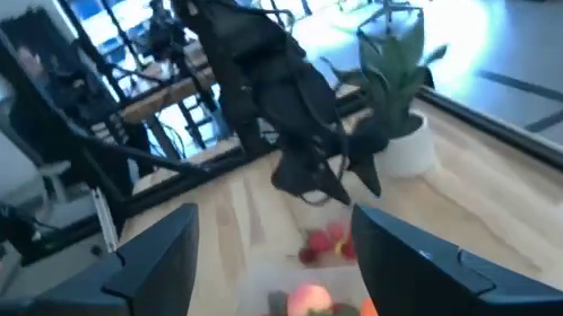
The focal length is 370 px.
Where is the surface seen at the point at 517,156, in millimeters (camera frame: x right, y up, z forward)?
(349, 3, 576)

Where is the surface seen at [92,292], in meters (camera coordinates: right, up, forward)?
(-0.030, -0.021, 0.055)

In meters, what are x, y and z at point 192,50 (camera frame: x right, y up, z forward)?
(-0.462, 0.559, 1.871)

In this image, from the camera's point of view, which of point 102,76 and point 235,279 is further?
point 102,76

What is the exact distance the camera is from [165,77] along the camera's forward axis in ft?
6.628

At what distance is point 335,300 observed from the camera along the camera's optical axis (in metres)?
0.474

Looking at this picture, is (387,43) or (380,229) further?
(387,43)

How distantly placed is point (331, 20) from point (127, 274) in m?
4.361

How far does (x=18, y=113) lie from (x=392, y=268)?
2.464m

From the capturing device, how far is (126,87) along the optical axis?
2.177 meters

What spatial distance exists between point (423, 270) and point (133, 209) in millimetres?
885

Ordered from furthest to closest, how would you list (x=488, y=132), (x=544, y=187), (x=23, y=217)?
(x=23, y=217), (x=488, y=132), (x=544, y=187)

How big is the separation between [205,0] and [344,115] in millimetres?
486

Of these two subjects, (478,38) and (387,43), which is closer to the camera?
(387,43)

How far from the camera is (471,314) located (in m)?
0.063

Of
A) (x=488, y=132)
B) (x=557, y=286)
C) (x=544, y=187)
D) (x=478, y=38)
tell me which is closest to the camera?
(x=557, y=286)

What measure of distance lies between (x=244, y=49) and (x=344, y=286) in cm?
32.5

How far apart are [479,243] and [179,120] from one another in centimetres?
162.9

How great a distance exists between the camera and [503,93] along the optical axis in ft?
7.441

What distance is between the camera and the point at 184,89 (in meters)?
1.786

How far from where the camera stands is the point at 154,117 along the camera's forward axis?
1856 mm

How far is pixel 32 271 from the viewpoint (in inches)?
33.01

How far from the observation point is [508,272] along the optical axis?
0.229 feet
